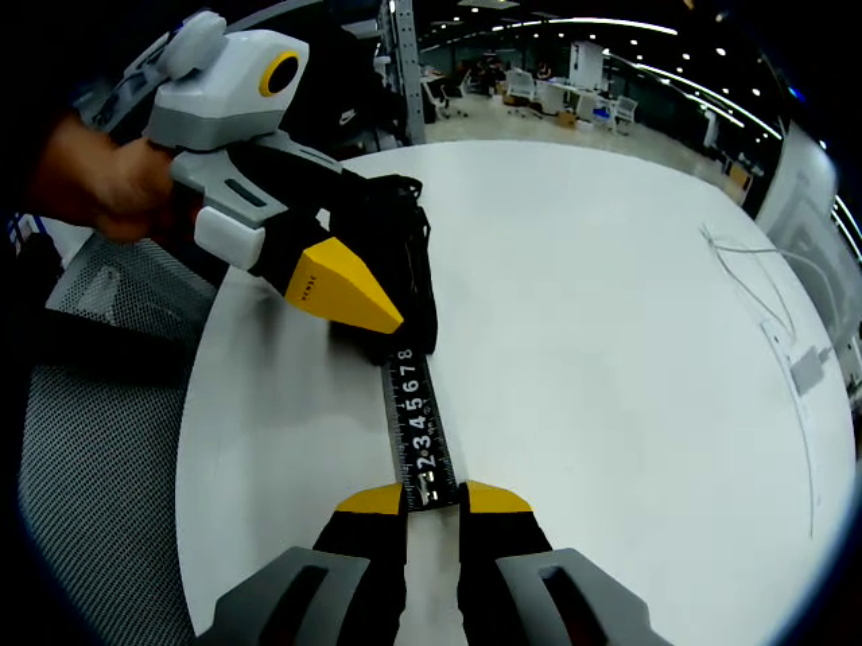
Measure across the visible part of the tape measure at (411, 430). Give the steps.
Physical size ≈ 2.2 cm
Endpoints: (391, 436), (441, 423)
Size in the image = √((441 − 391)² + (436 − 423)²) = 52 px
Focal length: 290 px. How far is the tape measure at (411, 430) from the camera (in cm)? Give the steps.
Distance = focal length × physical size / size in the image = 290 × 2.2 / 52 = 12.3 cm
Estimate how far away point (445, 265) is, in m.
0.207
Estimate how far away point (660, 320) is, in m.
0.170
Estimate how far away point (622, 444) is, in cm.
12.8
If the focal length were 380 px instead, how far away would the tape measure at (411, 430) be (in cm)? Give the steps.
Distance = focal length × physical size / size in the image = 380 × 2.2 / 52 = 16.1 cm
